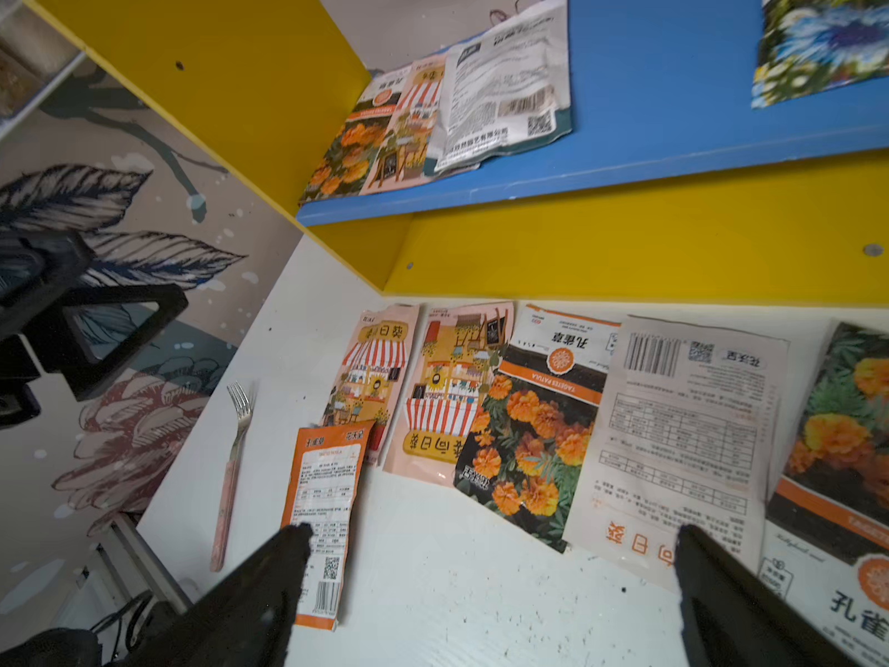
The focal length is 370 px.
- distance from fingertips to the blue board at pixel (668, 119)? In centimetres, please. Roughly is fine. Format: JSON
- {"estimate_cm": 22}
